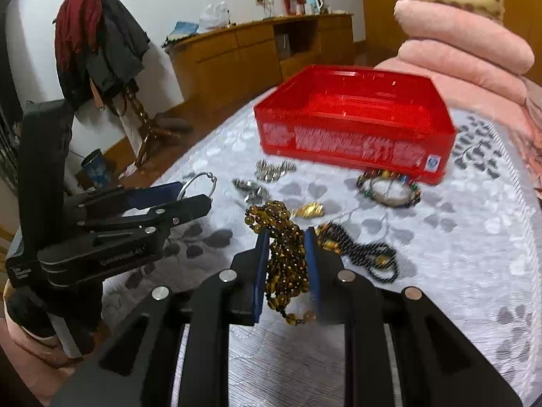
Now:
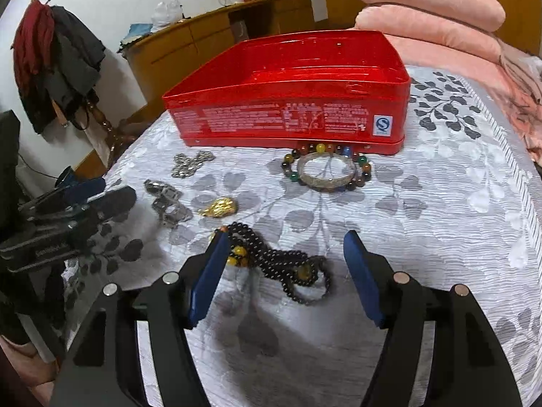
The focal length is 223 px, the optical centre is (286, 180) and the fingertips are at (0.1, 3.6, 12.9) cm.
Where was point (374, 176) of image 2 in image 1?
[422, 199]
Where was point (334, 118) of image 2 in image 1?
[400, 154]
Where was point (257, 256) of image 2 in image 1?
[346, 248]
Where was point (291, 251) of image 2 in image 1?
[372, 244]
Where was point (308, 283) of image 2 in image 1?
[383, 268]
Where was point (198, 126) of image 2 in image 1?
[284, 140]
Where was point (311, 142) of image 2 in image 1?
[378, 168]
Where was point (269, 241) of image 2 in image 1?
[352, 239]
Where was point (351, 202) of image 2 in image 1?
[408, 216]
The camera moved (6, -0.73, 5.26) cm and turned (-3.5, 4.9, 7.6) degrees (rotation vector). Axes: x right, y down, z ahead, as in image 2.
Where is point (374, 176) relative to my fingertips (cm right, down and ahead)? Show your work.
Match in image 1: (422, 199)
Lens distortion: too large to triangulate
Depth by eye ≈ 16.9 cm
Right of the camera ≈ 7.0 cm
Down from the camera ≈ -0.3 cm
From the fingertips = (right, down, depth) - fingertips = (7.0, -0.3, 16.9) - (0.1, 3.6, 12.9) = (6.9, -3.9, 4.0) cm
If I closed now, would that point be between the fingertips? no
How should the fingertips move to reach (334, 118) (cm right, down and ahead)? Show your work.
Match in image 1: (400, 154)
Lens distortion: too large to triangulate
Depth by eye ≈ 17.1 cm
Right of the camera ≈ 3.8 cm
Down from the camera ≈ -5.0 cm
From the fingertips = (right, down, depth) - fingertips = (3.8, -5.0, 17.1) - (0.1, 3.6, 12.9) = (3.7, -8.6, 4.2) cm
If I closed now, would that point be between the fingertips? no
